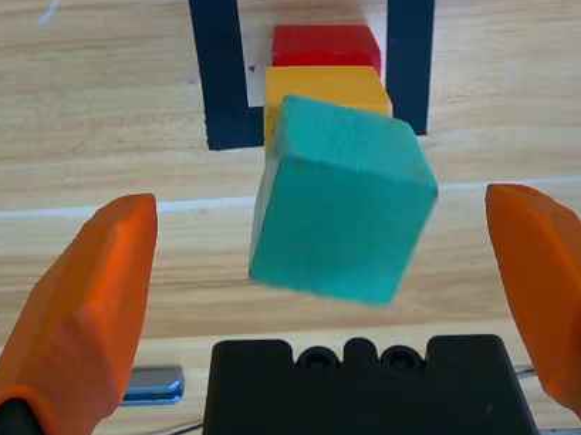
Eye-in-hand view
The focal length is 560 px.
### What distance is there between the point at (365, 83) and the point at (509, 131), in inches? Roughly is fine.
4 in

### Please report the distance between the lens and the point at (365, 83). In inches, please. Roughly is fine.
7 in

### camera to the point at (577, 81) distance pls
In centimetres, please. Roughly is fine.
25 cm

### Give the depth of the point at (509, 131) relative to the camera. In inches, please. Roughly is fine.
10 in

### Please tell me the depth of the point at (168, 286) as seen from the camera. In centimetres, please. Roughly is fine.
31 cm

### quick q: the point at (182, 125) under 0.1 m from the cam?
nope

